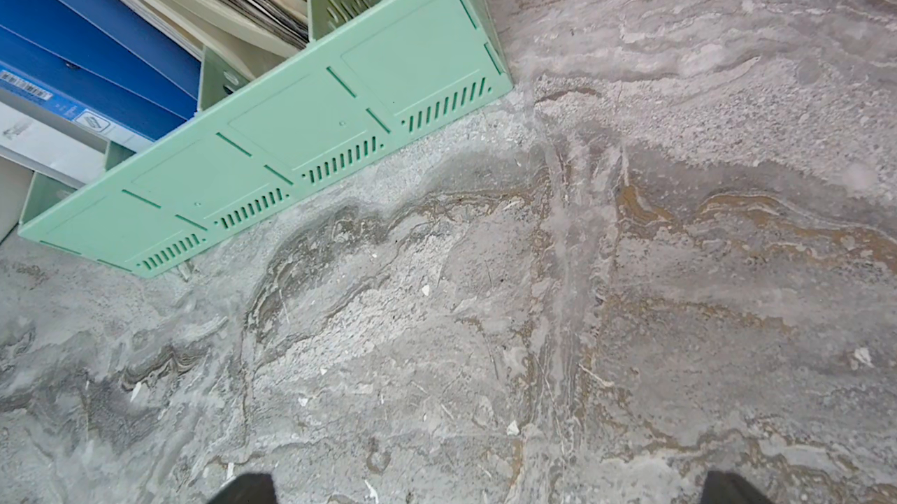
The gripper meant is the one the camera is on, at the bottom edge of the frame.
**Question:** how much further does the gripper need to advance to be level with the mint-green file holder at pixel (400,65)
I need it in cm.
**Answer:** Around 21.3 cm forward.

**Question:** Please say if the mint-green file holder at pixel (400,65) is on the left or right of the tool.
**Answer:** Pretty sure it's left.

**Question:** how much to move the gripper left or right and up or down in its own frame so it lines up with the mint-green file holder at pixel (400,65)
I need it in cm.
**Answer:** The gripper should go 5.4 cm left and 4.7 cm up.

